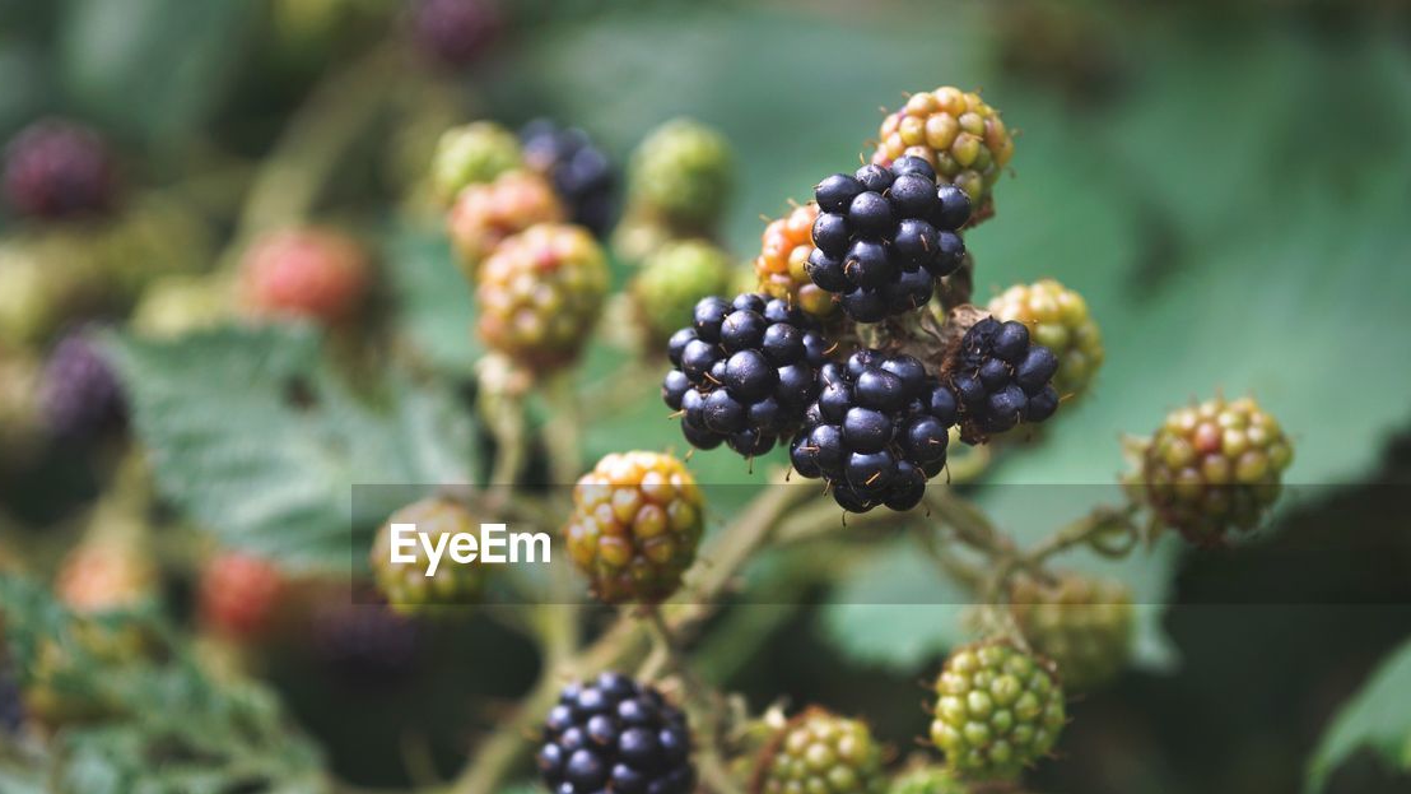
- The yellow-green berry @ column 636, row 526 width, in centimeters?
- 1.5 centimeters
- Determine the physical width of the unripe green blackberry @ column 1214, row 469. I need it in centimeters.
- 1.5 centimeters
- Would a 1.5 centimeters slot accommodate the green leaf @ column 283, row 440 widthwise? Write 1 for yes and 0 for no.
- 0
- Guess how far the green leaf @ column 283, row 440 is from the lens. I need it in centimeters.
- 30.8 centimeters
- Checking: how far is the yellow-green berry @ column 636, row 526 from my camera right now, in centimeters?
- 23.4 centimeters
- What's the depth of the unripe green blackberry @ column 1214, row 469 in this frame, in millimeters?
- 235 millimeters
